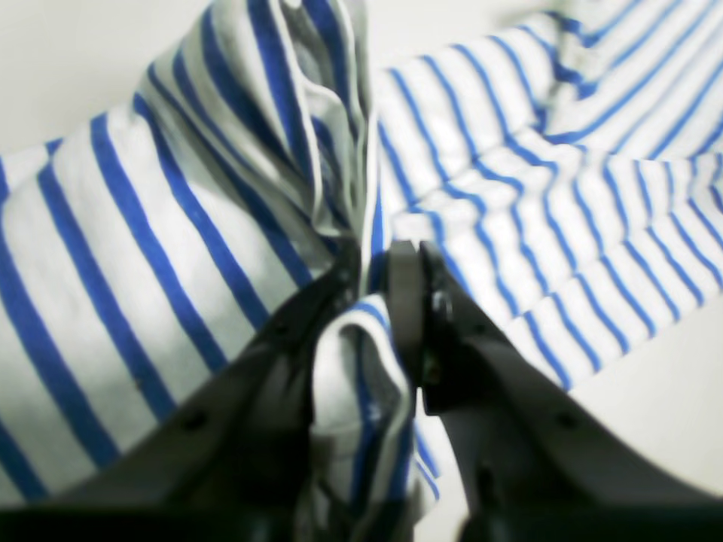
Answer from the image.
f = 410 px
* **the spot at (480, 321) to the T-shirt at (571, 189) straight line:** 12.4 cm
* **the T-shirt at (571, 189) depth from viewpoint:** 17.7 cm
* **farther from lens, the spot at (127, 22) or the spot at (520, 469):** the spot at (127, 22)
* **Distance (the spot at (520, 469), the spot at (84, 340)):** 14.1 cm
